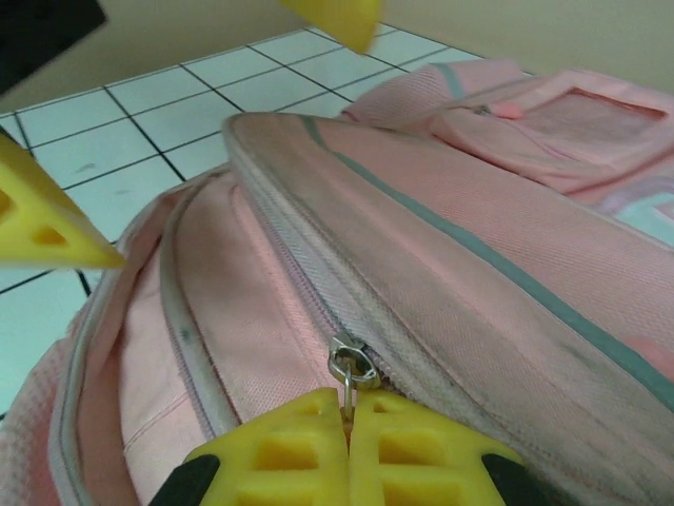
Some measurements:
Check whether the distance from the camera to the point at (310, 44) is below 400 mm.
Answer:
no
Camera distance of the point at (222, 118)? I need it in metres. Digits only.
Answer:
0.436
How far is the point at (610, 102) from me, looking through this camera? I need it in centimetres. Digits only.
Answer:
27.3
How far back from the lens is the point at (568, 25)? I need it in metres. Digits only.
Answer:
0.457
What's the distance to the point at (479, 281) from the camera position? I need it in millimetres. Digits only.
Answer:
122
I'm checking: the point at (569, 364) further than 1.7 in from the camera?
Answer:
yes
